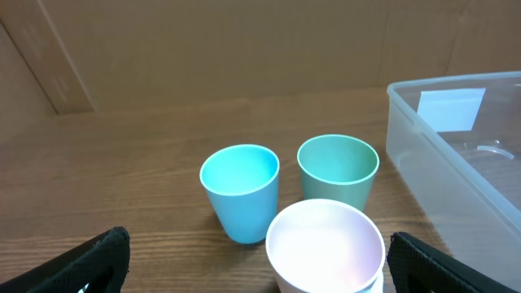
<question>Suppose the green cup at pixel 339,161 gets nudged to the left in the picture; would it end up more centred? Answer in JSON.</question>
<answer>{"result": "yes"}</answer>
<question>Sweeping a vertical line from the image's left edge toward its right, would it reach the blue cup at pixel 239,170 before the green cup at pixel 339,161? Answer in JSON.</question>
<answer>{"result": "yes"}</answer>
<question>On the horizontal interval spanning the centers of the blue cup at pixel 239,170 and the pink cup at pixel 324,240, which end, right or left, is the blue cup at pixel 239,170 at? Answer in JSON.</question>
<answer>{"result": "left"}</answer>
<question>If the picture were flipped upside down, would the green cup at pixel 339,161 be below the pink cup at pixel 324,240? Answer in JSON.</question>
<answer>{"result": "yes"}</answer>
